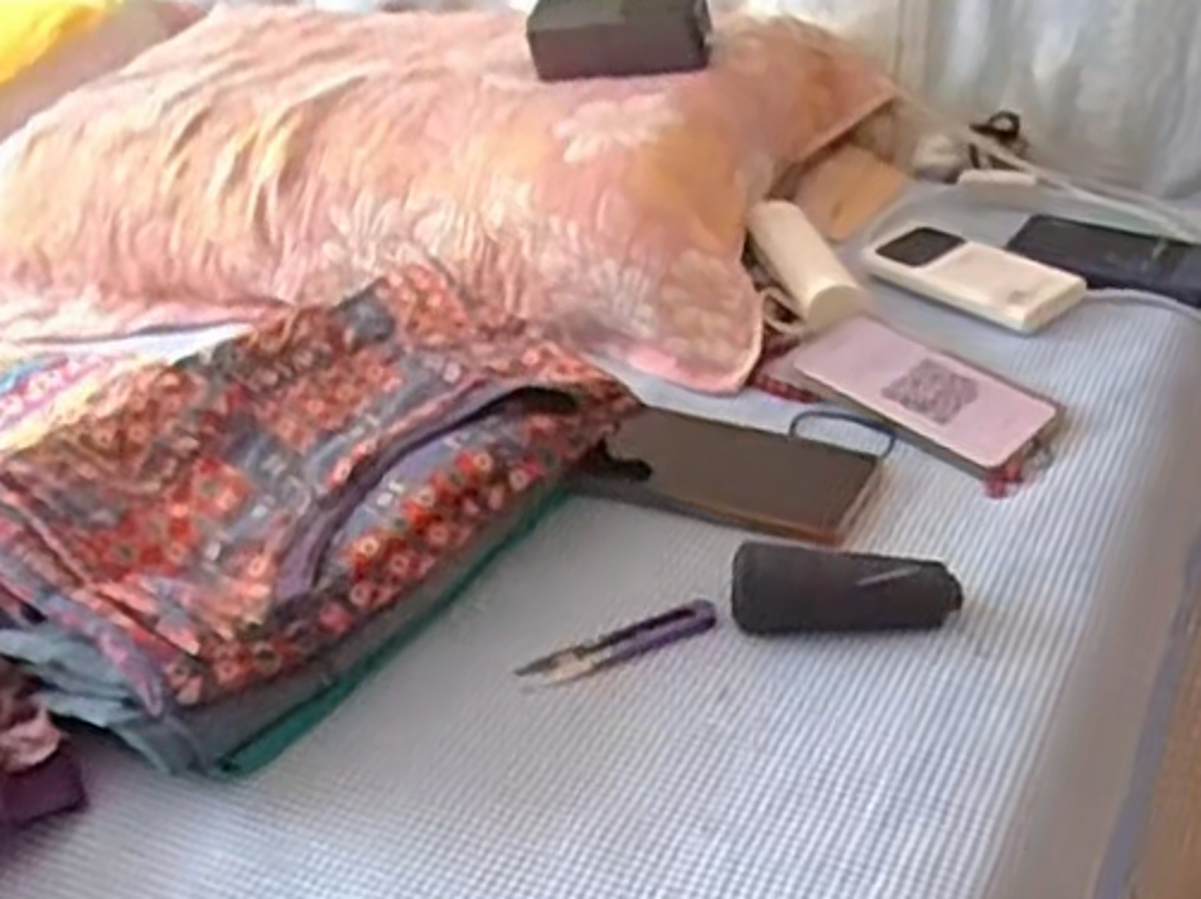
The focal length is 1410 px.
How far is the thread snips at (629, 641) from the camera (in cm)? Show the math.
Edges: (523, 680), (717, 609)
True span across the view ~ 10.1 cm
Span in the image = sqrt((717 - 523)**2 + (680 - 609)**2) = 207 px
Distance = focal length * true span / span in the image = 1410 * 10.1 / 207 = 68.8 cm
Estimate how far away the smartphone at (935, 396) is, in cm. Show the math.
Edges: (804, 336), (1036, 452)
True span across the view ~ 15.5 cm
Span in the image = sqrt((1036 - 804)**2 + (452 - 336)**2) = 259 px
Distance = focal length * true span / span in the image = 1410 * 15.5 / 259 = 84.4 cm
